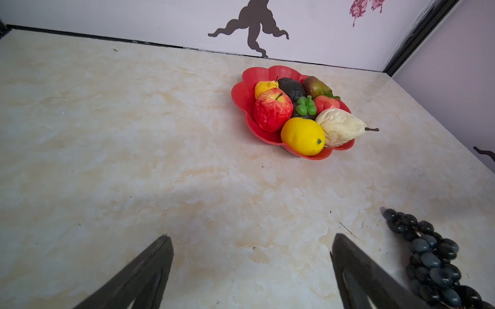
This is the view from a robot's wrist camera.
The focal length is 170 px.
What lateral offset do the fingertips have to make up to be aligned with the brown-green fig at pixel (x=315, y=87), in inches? right 5.7 in
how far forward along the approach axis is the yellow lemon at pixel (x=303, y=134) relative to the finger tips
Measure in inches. approximately 7.5 in
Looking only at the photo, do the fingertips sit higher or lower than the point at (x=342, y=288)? higher
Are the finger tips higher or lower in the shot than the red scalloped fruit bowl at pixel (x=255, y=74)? lower
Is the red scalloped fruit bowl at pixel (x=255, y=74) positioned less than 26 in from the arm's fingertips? yes
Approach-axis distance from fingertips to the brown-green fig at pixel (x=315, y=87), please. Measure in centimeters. approximately 33.1 cm
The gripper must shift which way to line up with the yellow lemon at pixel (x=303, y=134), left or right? right
